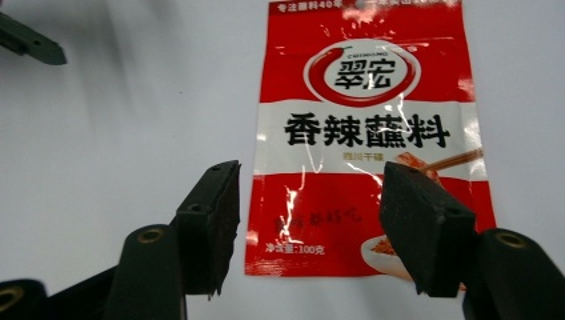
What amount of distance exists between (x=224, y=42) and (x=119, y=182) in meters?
0.146

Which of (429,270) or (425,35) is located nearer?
(429,270)

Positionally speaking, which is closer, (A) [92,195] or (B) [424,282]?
(B) [424,282]

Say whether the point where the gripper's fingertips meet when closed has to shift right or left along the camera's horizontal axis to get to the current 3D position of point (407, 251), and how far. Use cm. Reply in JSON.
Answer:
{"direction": "right", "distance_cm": 2.7}

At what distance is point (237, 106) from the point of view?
23.3 cm

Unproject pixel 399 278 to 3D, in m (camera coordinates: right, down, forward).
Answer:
(0.074, 0.075, 0.182)

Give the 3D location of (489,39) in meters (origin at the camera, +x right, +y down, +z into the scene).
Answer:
(0.167, -0.097, 0.231)

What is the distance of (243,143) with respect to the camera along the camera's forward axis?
8.74 inches

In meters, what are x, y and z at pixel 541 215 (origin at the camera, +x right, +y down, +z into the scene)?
(0.169, 0.036, 0.187)

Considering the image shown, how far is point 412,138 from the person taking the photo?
0.198 metres

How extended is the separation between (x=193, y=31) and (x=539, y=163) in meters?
0.291

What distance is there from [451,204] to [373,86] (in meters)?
0.164

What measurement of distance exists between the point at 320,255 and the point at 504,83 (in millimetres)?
190

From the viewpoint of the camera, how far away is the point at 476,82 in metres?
0.220

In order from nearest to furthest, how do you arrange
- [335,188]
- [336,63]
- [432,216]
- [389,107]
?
[432,216] → [335,188] → [389,107] → [336,63]

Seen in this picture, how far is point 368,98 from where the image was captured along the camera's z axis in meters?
0.216

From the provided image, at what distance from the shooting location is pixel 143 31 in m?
0.268

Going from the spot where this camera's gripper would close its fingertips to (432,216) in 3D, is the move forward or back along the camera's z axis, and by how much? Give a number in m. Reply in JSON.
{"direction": "back", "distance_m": 0.041}

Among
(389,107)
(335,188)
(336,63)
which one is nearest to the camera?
(335,188)

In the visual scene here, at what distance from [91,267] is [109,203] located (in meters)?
0.046

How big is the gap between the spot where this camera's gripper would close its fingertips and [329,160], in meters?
0.087

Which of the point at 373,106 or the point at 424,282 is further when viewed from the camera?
the point at 373,106

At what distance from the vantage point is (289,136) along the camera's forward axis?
0.209m

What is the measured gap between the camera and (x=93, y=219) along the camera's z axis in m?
0.215

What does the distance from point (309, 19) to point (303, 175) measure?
0.467 feet

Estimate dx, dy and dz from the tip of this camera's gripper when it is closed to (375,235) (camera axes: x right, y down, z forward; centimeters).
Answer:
(4.8, 4.0, 6.5)

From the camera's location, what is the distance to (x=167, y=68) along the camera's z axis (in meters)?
0.252
